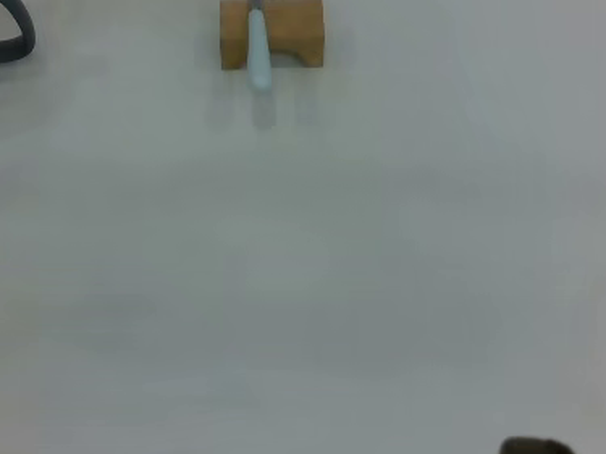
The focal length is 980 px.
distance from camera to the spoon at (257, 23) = 57.6 centimeters
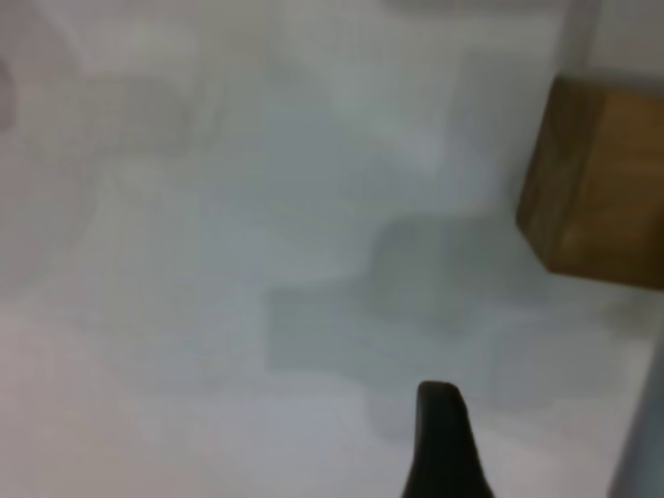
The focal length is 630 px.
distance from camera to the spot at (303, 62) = 15.9 centimeters
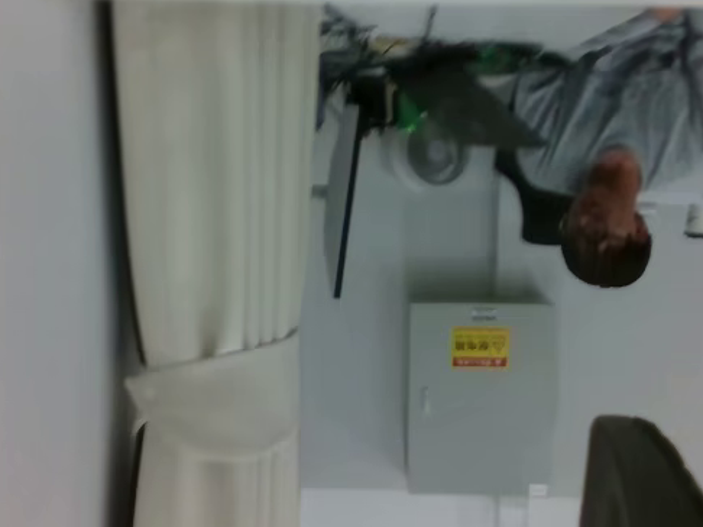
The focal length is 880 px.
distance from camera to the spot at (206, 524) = 79.2 centimeters
